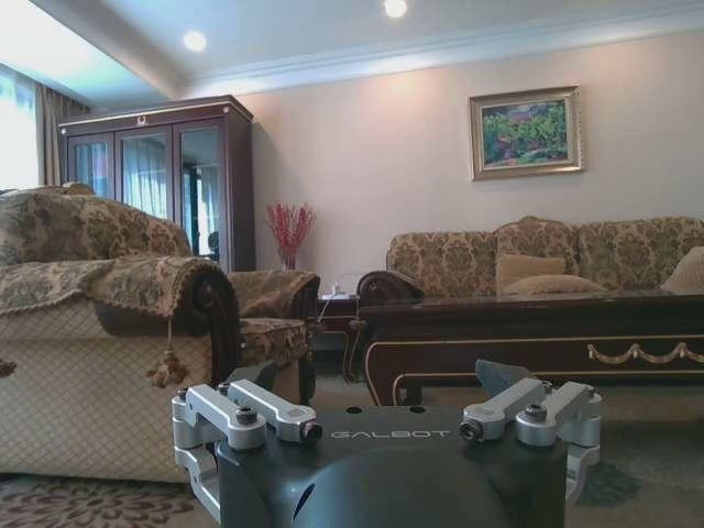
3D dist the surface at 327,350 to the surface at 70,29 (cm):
274
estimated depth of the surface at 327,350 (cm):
338
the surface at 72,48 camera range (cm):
292
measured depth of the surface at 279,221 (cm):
329
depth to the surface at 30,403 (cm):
125
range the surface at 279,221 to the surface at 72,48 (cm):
180
